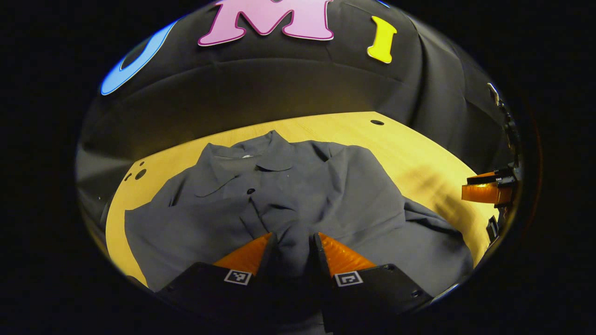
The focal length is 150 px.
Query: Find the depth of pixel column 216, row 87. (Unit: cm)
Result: Roughly 28.9 cm.
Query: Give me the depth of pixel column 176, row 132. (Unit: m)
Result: Roughly 0.336 m.
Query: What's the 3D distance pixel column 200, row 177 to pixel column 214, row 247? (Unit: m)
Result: Roughly 0.164 m.
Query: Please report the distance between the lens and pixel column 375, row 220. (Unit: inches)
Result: Roughly 6.2 in.
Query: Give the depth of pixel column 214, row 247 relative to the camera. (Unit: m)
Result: Roughly 0.132 m.
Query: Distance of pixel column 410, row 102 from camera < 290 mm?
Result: No.
